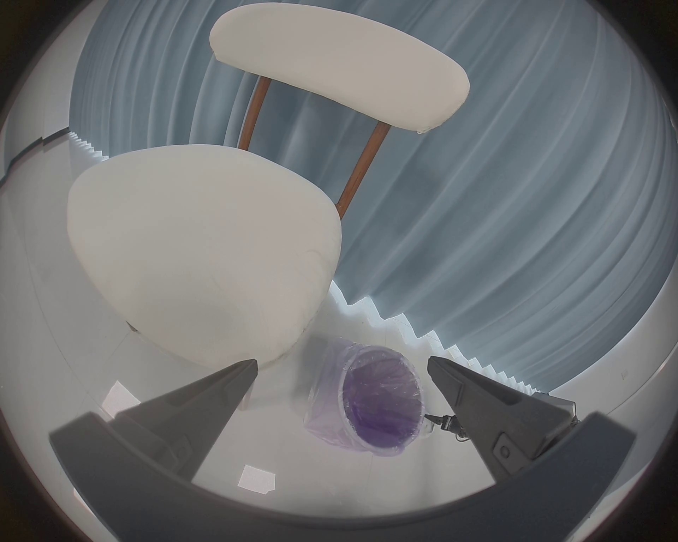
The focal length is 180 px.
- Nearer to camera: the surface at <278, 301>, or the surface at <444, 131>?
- The surface at <278, 301>
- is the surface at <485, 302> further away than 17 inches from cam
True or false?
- True
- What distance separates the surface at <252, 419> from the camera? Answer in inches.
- 14.1 inches
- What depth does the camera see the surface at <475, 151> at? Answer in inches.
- 13.0 inches
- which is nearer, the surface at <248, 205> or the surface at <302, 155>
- The surface at <248, 205>
